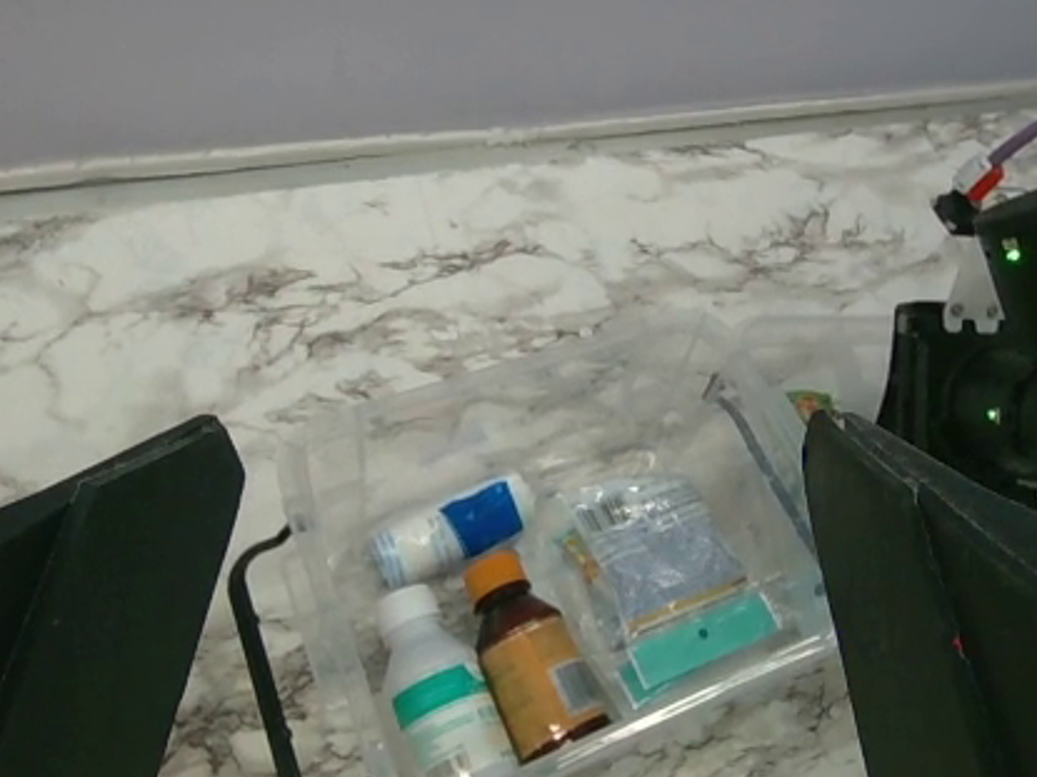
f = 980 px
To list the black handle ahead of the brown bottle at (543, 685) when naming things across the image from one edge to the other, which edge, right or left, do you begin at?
left
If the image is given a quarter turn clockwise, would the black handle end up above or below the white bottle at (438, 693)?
above
